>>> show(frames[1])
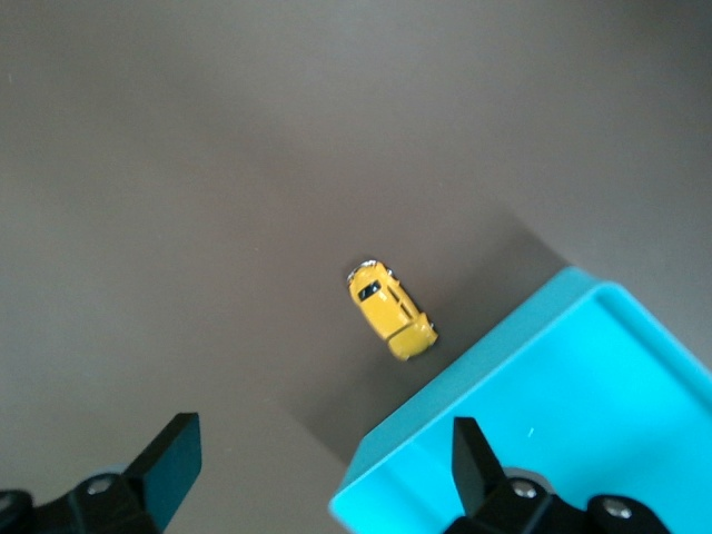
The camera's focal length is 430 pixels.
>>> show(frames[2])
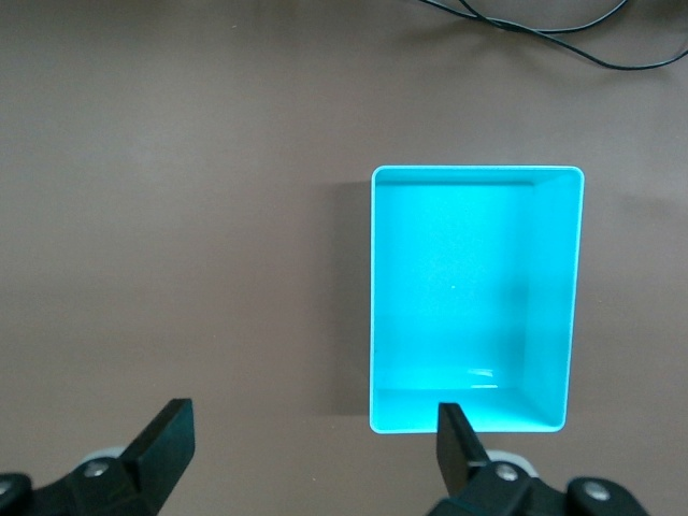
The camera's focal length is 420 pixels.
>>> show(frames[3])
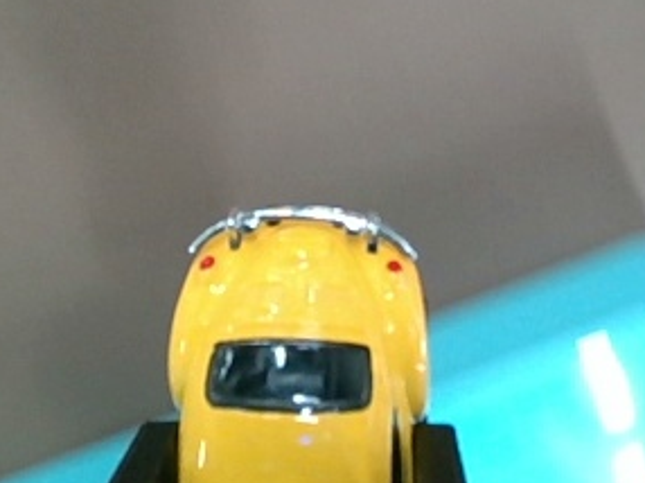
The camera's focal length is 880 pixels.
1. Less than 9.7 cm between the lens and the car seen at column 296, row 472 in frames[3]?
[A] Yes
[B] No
B
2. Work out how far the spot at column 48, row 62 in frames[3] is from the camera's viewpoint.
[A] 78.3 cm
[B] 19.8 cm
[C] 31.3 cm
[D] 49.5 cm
C
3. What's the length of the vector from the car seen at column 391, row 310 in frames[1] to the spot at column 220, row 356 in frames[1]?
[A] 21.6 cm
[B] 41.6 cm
A
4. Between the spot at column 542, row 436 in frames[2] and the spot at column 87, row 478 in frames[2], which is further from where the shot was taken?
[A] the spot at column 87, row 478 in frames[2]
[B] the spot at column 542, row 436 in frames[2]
B
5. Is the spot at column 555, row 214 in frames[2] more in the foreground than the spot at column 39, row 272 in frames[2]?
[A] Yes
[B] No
A
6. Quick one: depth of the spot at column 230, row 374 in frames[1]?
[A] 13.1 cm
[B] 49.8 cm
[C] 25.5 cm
B
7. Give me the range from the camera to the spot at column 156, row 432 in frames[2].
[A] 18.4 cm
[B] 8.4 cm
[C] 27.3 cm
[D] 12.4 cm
D
